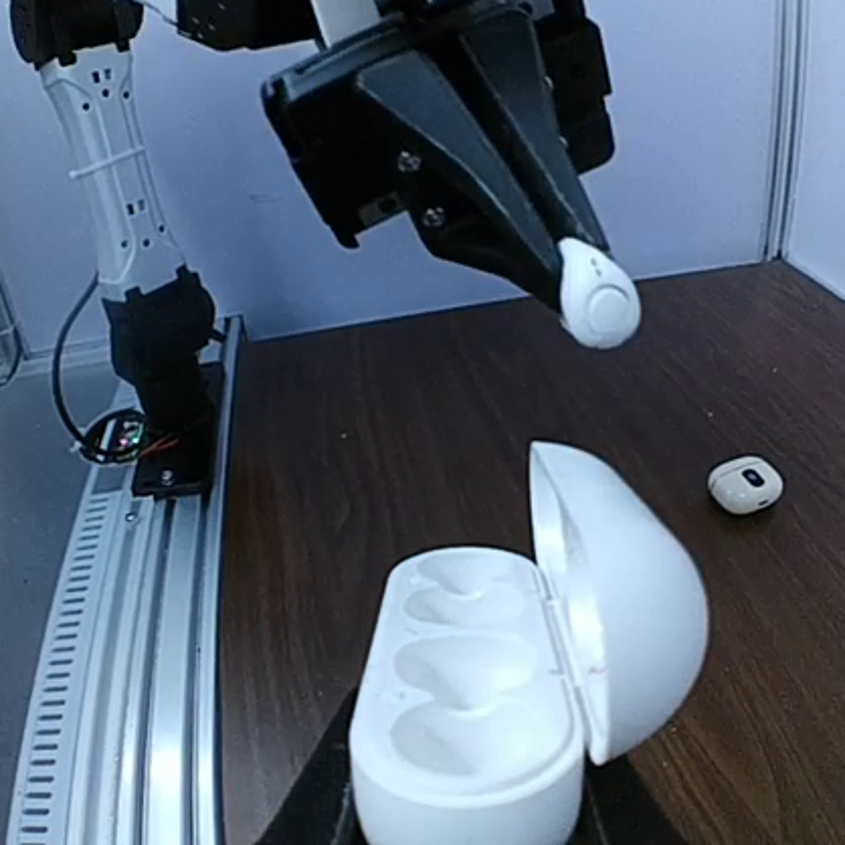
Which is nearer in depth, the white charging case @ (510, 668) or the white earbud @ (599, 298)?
the white charging case
